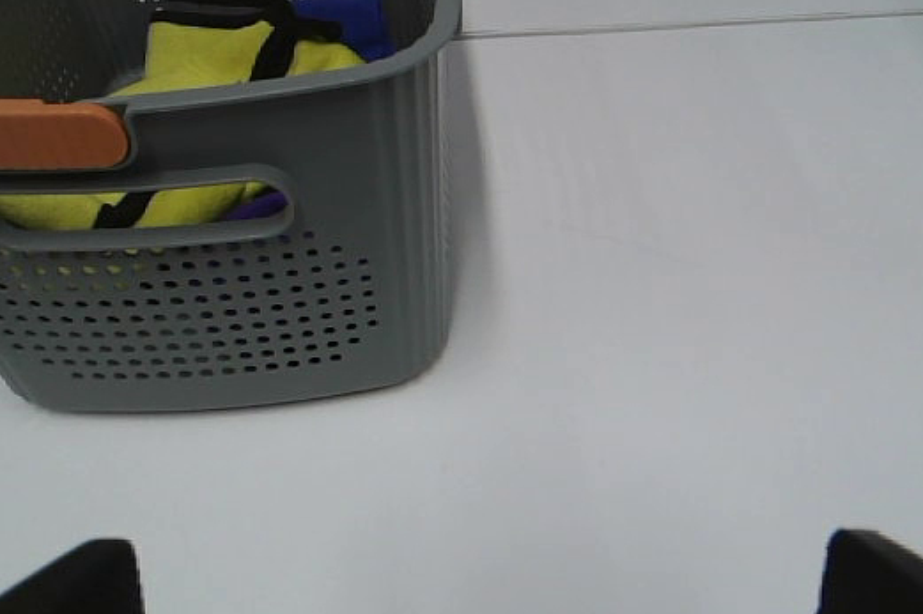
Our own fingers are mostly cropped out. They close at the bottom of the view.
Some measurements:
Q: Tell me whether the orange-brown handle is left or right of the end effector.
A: Left.
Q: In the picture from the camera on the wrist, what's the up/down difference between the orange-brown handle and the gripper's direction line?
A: Up: 1.6 inches.
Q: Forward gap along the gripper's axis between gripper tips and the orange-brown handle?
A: 7.6 inches.
